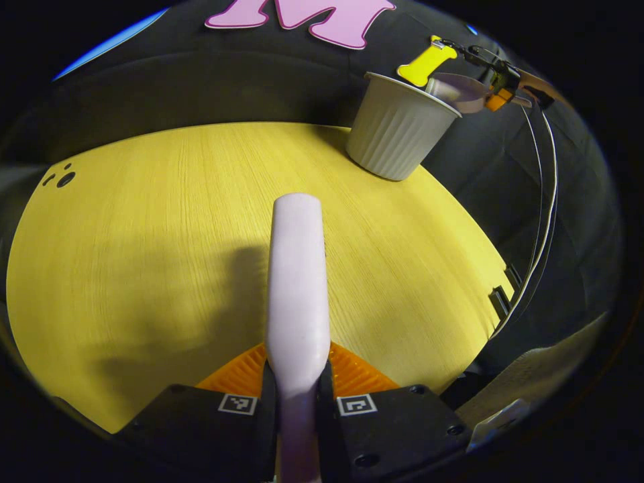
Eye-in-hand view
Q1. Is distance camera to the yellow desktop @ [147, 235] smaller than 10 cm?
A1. No

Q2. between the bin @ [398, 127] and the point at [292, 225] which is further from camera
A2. The bin @ [398, 127], I'd say.

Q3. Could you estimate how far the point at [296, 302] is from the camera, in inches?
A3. It's 4.6 in away.

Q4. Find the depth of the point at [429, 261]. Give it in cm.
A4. It's roughly 35.2 cm from the lens.

